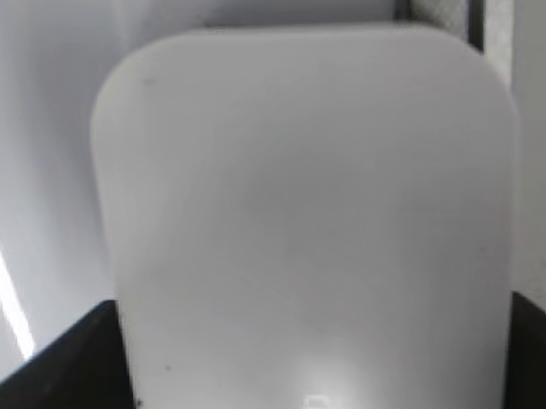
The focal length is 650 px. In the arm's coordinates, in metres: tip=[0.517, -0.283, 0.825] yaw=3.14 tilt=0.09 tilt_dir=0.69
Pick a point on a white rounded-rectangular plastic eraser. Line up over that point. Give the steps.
White rounded-rectangular plastic eraser: pixel (304, 293)
Going straight down, the gripper lands at: (306, 339)
Error right in the image ≈ 0.000 m
Error up in the image ≈ 0.020 m
Image right, in the arm's axes = (cos(yaw), sin(yaw)) = (cos(3.14), sin(3.14)) = (-1.000, 0.002)
Image up, in the arm's axes = (-sin(yaw), cos(yaw)) = (-0.002, -1.000)
Move = error right * image right + error up * image up = 0.000 * (-1.000, 0.002) + 0.020 * (-0.002, -1.000) = (0.000, -0.020) m
Target = tip + move = (0.517, -0.283) + (0.000, -0.020) = (0.517, -0.303) m
Distance to move = sqrt(0.000^2 + (-0.020)^2) = 0.02000 m
Lined up to begin with (within 0.02 m)? 0.02000 >= 0.02, so no
